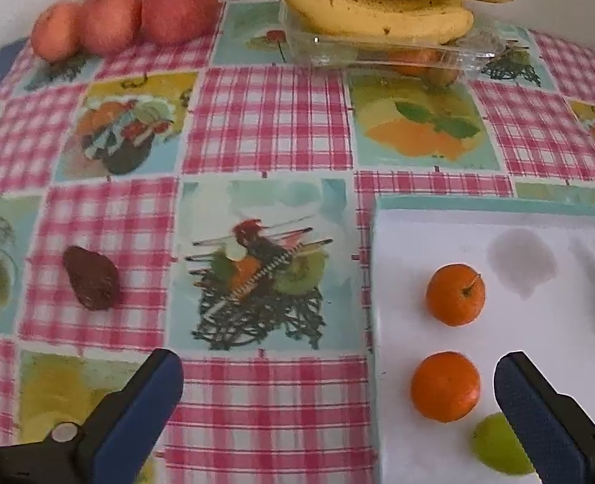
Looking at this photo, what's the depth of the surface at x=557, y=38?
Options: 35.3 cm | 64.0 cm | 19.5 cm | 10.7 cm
35.3 cm
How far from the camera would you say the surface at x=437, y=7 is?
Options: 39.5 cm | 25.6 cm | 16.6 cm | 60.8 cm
25.6 cm
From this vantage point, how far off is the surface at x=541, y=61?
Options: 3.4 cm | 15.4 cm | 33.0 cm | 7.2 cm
33.0 cm
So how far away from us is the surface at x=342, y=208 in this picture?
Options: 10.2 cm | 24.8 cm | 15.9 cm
24.8 cm
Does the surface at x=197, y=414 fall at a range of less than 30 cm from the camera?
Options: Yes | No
Yes
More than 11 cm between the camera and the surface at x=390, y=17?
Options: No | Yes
Yes
